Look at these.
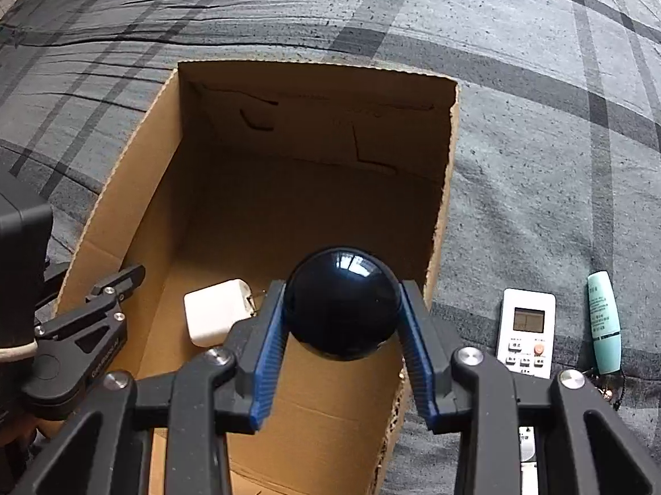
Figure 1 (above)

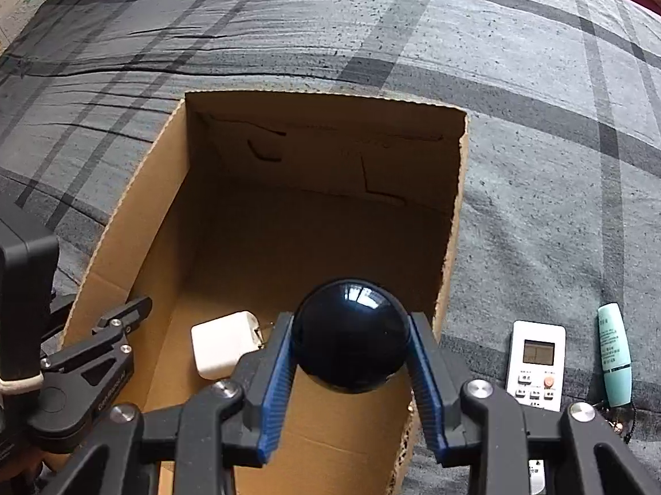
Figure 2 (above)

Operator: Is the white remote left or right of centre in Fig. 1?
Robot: Right.
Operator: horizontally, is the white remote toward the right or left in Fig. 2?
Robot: Right.
